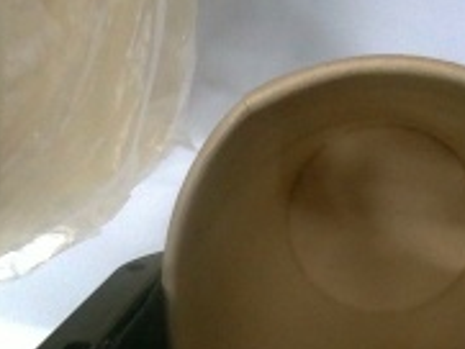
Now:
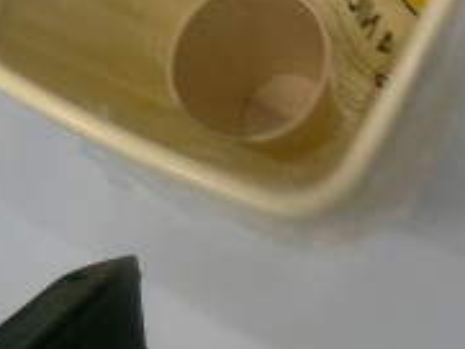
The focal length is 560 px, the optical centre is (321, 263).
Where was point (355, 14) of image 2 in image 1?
out of view
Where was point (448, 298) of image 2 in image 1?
hidden
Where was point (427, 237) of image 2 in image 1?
hidden
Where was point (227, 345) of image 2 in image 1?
out of view
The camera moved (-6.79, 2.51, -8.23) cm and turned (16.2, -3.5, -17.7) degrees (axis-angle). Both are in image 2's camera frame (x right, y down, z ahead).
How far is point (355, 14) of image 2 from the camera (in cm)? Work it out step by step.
In image 1: out of view, so can't triangulate
Depth ≈ 30.4 cm
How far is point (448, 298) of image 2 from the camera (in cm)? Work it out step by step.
In image 1: hidden, so can't triangulate
Depth ≈ 31.2 cm
